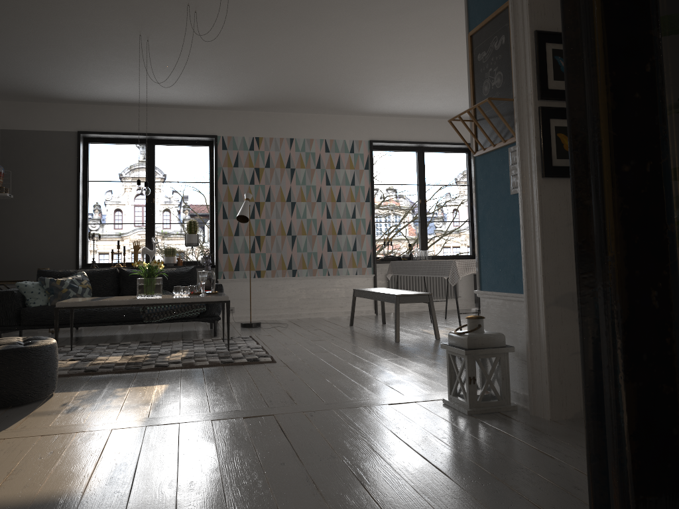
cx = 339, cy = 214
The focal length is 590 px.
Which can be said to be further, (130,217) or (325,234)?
(130,217)

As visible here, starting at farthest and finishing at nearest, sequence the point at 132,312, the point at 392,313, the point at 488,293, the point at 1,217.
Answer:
the point at 392,313, the point at 1,217, the point at 132,312, the point at 488,293

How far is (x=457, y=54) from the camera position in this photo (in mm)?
6356

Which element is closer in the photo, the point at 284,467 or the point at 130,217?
the point at 284,467

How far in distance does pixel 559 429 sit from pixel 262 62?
16.3ft

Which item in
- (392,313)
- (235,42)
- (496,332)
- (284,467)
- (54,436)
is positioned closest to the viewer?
(284,467)

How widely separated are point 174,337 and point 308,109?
3.75 meters

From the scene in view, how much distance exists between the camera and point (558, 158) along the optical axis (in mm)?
2937

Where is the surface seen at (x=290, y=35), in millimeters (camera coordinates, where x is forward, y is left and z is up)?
(5705, 480, 1741)

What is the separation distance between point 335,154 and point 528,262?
599cm

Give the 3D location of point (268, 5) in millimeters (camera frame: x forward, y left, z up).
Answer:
(5039, 607, 1794)

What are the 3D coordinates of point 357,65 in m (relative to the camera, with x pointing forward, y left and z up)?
(6.64, -0.20, 1.68)

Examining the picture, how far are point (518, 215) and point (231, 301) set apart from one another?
5749 mm

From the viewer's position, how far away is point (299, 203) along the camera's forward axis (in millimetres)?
8556

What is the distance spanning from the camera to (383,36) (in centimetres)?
578

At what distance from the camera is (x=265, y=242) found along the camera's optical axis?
8.38 m

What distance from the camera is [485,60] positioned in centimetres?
345

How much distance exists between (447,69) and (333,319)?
365 cm

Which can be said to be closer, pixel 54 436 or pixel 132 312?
pixel 54 436

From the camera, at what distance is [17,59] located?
20.3ft

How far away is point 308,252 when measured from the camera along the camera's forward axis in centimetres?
853

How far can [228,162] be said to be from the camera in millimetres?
8342

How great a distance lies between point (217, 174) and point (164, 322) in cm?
259
